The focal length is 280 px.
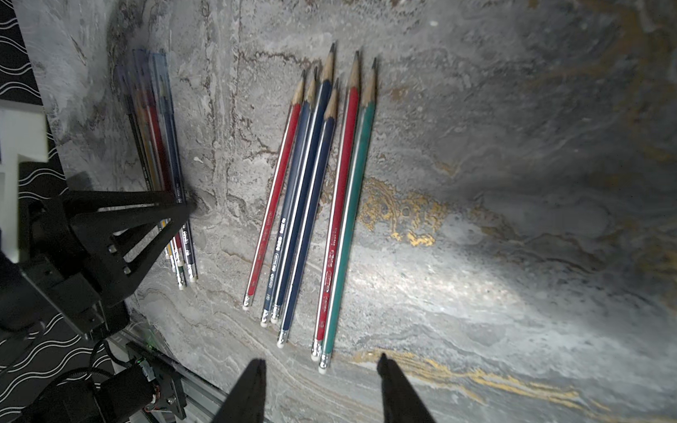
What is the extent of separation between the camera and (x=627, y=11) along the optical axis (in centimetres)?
9.0

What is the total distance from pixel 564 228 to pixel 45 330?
0.847m

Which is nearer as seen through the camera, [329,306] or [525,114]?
[525,114]

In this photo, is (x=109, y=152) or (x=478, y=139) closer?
(x=478, y=139)

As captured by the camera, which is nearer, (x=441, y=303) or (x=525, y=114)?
(x=525, y=114)

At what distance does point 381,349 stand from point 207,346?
0.236m

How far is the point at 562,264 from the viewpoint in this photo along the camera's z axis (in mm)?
110

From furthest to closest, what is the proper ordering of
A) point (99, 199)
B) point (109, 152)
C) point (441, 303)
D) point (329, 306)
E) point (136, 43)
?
1. point (109, 152)
2. point (136, 43)
3. point (99, 199)
4. point (329, 306)
5. point (441, 303)

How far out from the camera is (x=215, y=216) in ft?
0.798

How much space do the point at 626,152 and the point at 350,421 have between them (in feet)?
0.667

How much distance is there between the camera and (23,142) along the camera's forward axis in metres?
0.167

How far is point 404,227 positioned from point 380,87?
0.065 meters

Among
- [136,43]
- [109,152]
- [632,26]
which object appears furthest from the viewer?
[109,152]

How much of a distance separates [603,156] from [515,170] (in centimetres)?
2.5

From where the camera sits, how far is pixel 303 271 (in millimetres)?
192

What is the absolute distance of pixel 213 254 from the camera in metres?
0.258

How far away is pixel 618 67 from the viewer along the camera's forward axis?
0.304ft

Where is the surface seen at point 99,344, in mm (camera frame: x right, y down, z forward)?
(-403, 209, 447)

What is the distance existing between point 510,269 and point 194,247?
10.62 inches

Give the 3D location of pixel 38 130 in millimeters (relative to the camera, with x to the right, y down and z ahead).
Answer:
(-189, -48, 168)

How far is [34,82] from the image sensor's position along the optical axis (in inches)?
22.02

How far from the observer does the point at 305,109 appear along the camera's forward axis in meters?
0.160

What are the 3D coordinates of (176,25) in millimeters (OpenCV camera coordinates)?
(-131, -140, 222)
